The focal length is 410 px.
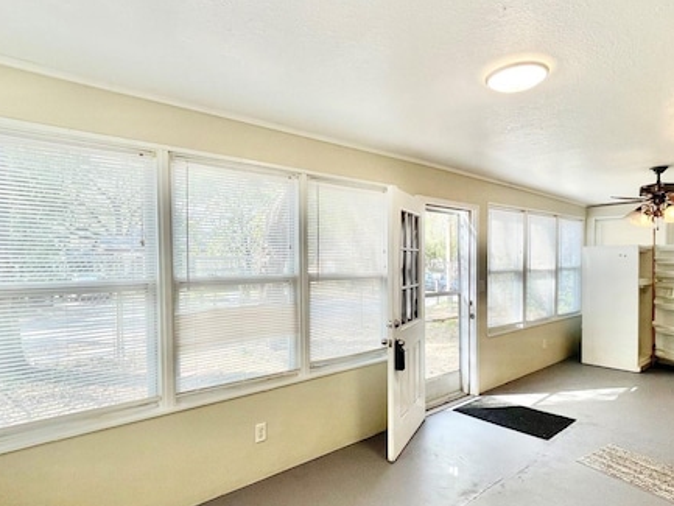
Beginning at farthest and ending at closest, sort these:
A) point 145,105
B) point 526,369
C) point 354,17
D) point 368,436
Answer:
1. point 526,369
2. point 368,436
3. point 145,105
4. point 354,17

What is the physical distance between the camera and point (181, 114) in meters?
2.39

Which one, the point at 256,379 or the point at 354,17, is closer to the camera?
the point at 354,17

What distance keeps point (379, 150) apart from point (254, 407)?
213cm

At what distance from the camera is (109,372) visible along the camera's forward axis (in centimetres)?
213

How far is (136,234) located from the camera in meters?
2.21

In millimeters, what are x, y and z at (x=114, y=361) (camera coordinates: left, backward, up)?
(1140, -2141, -568)

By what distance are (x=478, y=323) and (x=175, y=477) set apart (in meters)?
3.16

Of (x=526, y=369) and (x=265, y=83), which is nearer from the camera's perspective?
(x=265, y=83)

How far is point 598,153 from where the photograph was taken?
10.7 feet

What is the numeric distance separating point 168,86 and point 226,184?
1.98ft

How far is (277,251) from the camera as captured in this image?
9.01ft

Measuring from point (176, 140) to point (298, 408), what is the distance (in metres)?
1.88

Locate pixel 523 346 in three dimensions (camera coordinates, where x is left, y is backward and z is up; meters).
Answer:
(-2.33, -4.93, -1.17)

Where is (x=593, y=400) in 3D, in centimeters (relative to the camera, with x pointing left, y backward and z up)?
(-267, -404, -154)

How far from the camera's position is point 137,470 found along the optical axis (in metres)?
2.20

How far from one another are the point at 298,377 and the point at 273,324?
0.43m

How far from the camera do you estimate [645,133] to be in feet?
8.88

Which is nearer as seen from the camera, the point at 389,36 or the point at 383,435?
the point at 389,36

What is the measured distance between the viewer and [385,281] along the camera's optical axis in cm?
336

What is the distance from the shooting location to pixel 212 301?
8.12 feet

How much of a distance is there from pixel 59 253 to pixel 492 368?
13.6ft

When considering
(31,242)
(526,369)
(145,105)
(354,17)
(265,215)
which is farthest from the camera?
(526,369)
